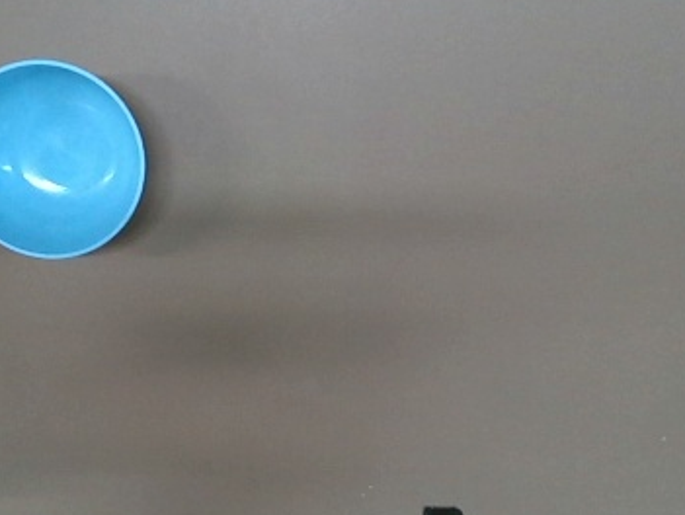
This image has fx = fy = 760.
Q: need distance the point at (311, 250) to the point at (336, 422)
Answer in meters. No need to be exact.
A: The direct distance between the point at (311, 250) and the point at (336, 422) works out to 0.14 m.
Q: need distance the point at (231, 69) to the point at (143, 12)
Answer in meters. No need to be exact.
A: The direct distance between the point at (231, 69) and the point at (143, 12) works out to 0.07 m.
Q: need distance the point at (383, 299) to the point at (168, 84)
Answer in meters. No need to be exact.
A: The direct distance between the point at (383, 299) and the point at (168, 84) works out to 0.23 m.
Q: How far from the camera would you say the point at (330, 158) is, in meters? No need to be exact.
A: Judging by eye, the point at (330, 158) is 0.56 m from the camera.
Q: Report the depth value at the point at (311, 250). Answer in meters. No need to be exact.
A: The camera sees the point at (311, 250) at a depth of 0.57 m.
Q: Camera distance of the point at (168, 84), in meters? No need to be exact.
A: The camera depth at the point at (168, 84) is 0.53 m.
Q: i need the depth for the point at (336, 422)
Answer in meters. No need to be exact.
A: The estimated depth of the point at (336, 422) from the camera is 0.61 m.
